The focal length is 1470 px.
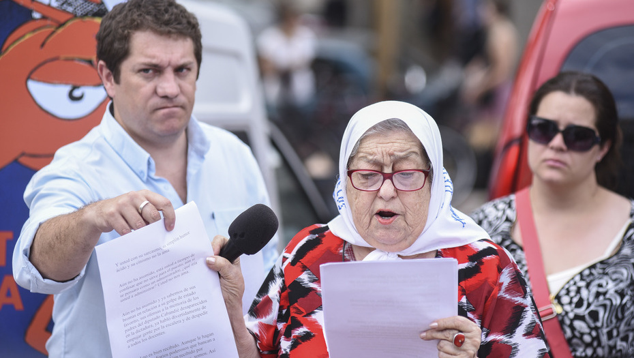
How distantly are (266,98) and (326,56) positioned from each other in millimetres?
3548

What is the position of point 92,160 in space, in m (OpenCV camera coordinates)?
(-0.78, -0.06, 5.07)

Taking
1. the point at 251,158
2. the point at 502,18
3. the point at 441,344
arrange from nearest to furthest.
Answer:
the point at 441,344, the point at 251,158, the point at 502,18

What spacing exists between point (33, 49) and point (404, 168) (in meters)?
1.75

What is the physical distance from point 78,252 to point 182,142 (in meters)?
1.39

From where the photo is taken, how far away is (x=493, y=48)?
16.9 m

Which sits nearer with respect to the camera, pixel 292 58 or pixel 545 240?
pixel 545 240

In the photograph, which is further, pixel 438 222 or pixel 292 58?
pixel 292 58

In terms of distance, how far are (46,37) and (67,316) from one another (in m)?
1.16

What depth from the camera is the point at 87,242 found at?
14.0ft

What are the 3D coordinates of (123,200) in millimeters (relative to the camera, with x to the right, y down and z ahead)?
(-540, 59, 4109)

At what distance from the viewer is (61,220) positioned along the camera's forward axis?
4375 mm

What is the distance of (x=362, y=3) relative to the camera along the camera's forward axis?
110ft

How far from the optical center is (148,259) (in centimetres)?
412

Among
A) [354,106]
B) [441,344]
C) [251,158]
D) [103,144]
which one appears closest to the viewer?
[441,344]

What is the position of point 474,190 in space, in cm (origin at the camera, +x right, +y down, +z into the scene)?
(196, 14, 1823)

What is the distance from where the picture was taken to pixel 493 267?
4.38 meters

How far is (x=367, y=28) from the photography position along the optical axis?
110ft

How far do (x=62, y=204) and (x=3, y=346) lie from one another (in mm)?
764

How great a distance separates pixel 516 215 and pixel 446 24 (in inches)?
983

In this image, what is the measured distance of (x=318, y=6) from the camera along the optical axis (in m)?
34.0

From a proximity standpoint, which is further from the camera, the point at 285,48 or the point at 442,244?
the point at 285,48

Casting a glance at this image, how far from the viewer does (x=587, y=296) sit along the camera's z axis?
5508mm
